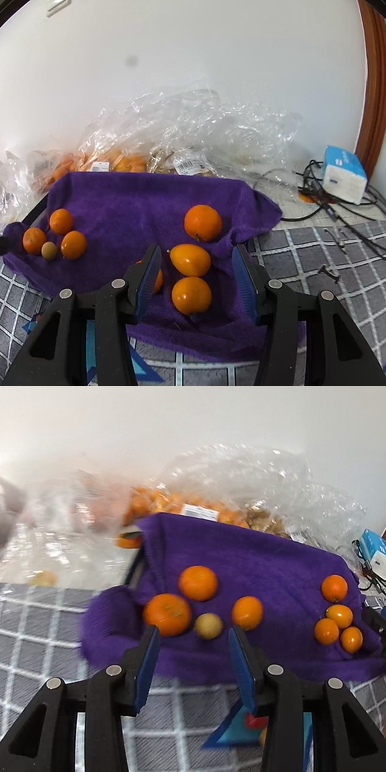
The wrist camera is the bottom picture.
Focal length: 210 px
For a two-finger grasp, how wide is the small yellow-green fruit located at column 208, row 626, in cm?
roughly 2.6 centimetres
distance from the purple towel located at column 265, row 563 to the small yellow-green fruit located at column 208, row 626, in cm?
That's roughly 15.5 centimetres.
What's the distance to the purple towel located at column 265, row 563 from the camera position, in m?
It's about 0.294 metres away.
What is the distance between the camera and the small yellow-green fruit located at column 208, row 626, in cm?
About 18.8 centimetres.
